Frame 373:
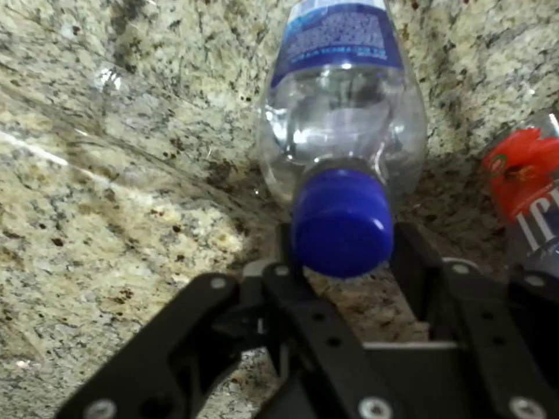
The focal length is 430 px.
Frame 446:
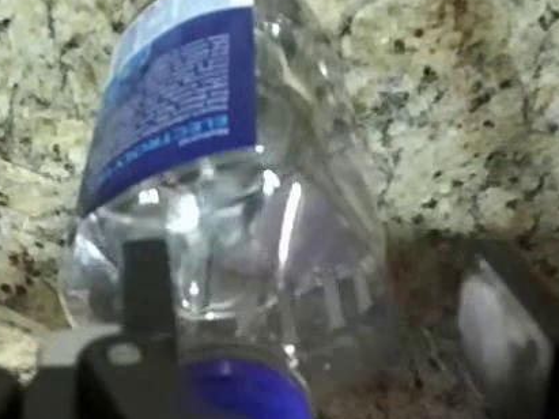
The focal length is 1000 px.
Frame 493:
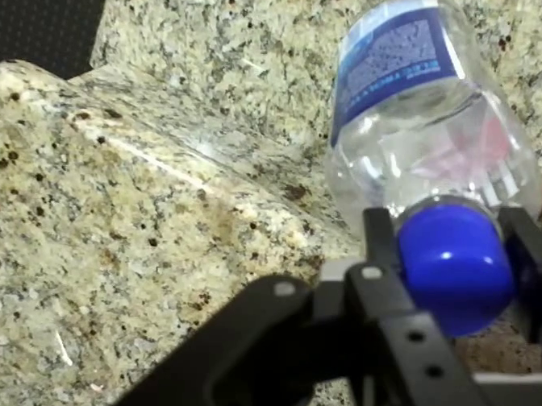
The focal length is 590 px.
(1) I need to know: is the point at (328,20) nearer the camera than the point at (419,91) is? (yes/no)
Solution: No.
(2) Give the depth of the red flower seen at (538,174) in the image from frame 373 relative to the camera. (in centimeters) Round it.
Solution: 23 centimeters.
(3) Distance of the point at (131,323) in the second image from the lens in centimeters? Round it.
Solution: 14 centimeters.
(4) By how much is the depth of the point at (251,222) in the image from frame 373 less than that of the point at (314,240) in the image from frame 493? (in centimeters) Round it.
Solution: 13 centimeters.
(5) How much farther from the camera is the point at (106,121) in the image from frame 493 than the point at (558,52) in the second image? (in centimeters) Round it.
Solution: 5 centimeters.
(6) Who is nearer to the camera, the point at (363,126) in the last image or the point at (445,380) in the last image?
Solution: The point at (445,380) in the last image.
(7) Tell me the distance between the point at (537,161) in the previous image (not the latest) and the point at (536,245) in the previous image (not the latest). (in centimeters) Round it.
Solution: 3 centimeters.
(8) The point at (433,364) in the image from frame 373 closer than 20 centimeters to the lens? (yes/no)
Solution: Yes.
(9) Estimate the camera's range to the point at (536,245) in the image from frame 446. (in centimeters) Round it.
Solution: 35 centimeters.
